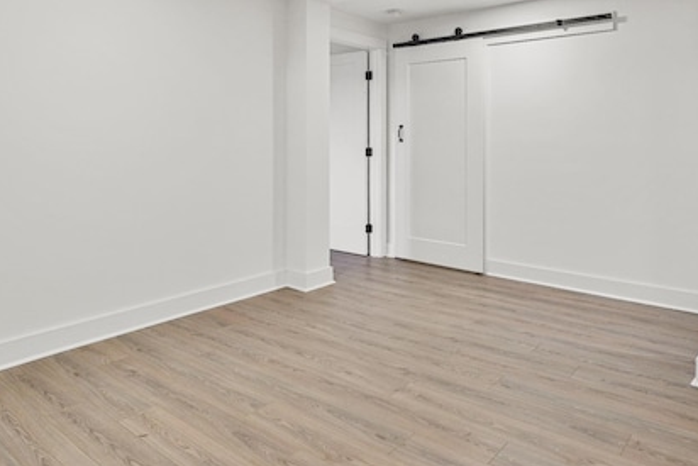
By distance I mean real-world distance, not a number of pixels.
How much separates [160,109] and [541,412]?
3022 millimetres

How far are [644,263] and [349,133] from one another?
3.25 metres

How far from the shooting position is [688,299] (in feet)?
13.5

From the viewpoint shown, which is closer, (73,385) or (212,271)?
(73,385)

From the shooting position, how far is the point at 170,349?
135 inches

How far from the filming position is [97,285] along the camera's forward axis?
142 inches

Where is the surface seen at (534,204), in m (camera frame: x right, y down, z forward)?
(1.65, -0.26, 4.90)

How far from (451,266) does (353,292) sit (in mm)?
1286

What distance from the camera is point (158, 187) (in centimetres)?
387

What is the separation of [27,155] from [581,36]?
13.5 ft

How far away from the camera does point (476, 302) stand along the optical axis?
439 cm

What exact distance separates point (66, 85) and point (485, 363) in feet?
9.68

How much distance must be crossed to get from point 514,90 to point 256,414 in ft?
12.0

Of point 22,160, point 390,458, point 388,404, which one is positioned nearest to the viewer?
point 390,458

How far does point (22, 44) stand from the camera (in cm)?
311

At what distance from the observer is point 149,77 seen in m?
3.73

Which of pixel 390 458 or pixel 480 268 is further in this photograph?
pixel 480 268

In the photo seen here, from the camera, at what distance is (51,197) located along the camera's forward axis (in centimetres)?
333

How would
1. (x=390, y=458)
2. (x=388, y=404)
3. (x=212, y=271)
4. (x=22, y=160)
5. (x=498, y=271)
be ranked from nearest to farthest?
1. (x=390, y=458)
2. (x=388, y=404)
3. (x=22, y=160)
4. (x=212, y=271)
5. (x=498, y=271)

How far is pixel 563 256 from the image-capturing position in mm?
4762

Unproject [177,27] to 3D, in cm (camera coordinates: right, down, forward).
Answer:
(-120, -143, 385)

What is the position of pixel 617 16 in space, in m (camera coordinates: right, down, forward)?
(2.11, -1.70, 4.25)
